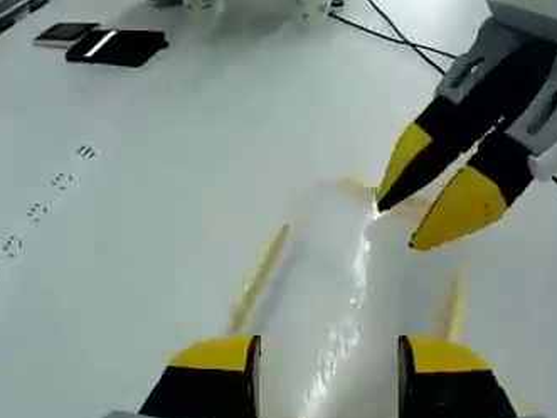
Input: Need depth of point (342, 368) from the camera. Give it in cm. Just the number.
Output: 21.8
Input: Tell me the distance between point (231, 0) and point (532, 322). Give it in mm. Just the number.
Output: 573
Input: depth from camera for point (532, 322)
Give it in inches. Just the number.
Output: 8.9
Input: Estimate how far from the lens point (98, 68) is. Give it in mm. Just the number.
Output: 438
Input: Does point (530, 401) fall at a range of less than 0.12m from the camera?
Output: No.
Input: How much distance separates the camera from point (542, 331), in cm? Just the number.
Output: 22.0
